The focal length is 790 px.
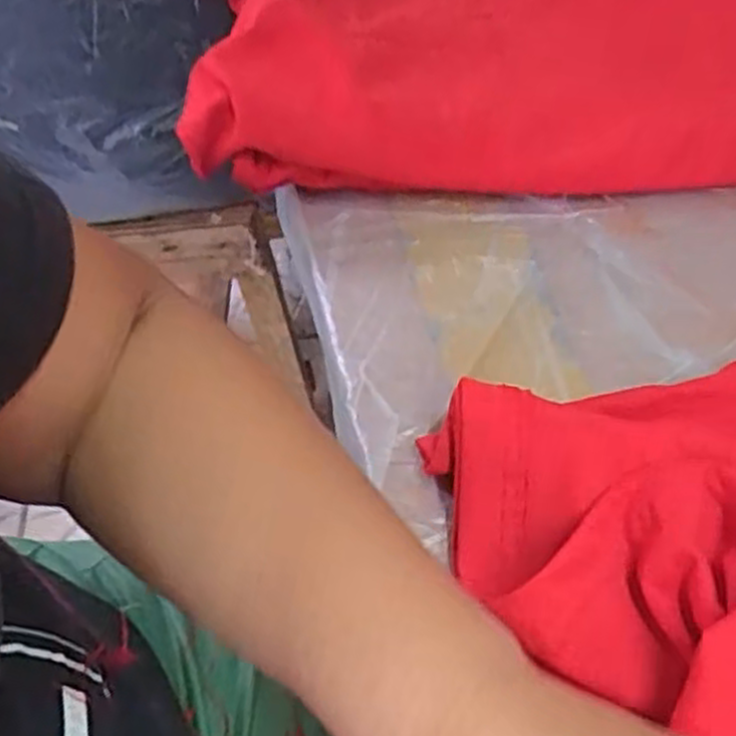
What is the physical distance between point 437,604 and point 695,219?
1.020 ft

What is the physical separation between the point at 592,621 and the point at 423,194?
0.271m

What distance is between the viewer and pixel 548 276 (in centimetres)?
40.8

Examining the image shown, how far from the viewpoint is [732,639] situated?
0.776ft

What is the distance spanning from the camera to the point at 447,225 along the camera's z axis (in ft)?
1.449

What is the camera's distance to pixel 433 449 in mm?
327

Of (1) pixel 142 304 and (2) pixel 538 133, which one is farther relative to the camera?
(2) pixel 538 133

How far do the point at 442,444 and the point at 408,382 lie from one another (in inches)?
1.99

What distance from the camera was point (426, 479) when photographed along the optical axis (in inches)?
13.06

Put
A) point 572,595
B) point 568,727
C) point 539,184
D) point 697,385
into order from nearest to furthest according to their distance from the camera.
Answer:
1. point 568,727
2. point 572,595
3. point 697,385
4. point 539,184

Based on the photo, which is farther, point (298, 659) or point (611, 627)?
point (611, 627)

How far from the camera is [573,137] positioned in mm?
456

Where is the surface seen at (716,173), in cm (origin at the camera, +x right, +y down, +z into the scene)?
(20.3, -11.3, 44.4)

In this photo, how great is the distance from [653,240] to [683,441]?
16.4 cm

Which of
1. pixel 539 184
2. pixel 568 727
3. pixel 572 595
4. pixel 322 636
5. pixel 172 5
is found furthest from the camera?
pixel 172 5

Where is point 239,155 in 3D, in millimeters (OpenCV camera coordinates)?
(-65, -111, 441)

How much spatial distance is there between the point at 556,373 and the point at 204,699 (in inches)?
9.11

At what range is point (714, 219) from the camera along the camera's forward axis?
16.90 inches

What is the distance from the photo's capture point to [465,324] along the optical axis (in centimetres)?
39.0

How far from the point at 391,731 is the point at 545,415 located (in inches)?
6.02

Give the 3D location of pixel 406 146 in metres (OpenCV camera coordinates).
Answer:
(0.024, -0.124, 0.457)

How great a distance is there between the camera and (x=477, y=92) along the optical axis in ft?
1.595

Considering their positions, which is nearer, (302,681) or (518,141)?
(302,681)
